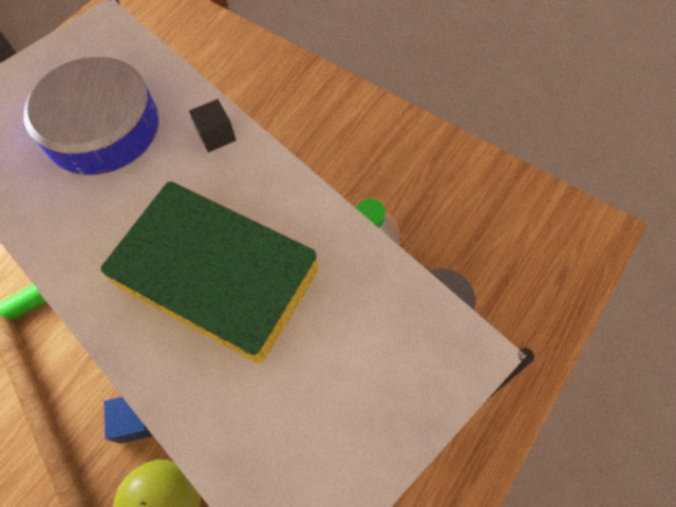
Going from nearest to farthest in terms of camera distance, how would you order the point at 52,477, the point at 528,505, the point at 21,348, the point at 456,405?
the point at 456,405 → the point at 52,477 → the point at 21,348 → the point at 528,505

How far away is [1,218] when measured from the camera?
383 mm

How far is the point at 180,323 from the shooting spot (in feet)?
1.137

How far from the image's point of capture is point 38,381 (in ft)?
2.063

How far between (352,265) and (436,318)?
6.4cm

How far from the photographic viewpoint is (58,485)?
1.867 ft

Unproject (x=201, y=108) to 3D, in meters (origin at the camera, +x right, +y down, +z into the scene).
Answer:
(-0.097, -0.103, 0.391)

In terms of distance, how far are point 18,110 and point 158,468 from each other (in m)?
0.346

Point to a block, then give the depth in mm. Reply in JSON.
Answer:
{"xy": [212, 125], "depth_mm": 384}

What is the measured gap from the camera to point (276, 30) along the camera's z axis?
2162 millimetres

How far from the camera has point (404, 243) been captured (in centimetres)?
70.7

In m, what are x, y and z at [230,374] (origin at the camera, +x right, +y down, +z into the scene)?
(-0.064, 0.073, 0.332)

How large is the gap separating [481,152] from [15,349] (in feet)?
2.080

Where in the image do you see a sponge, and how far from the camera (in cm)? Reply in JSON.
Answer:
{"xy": [212, 269], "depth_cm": 33.3}

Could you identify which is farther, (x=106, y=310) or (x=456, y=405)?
(x=106, y=310)

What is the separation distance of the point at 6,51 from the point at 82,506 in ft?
6.433

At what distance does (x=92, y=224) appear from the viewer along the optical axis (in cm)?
37.9

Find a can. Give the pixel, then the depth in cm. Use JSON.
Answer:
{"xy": [92, 115], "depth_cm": 37.5}

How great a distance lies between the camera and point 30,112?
377 millimetres

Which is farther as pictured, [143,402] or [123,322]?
[123,322]
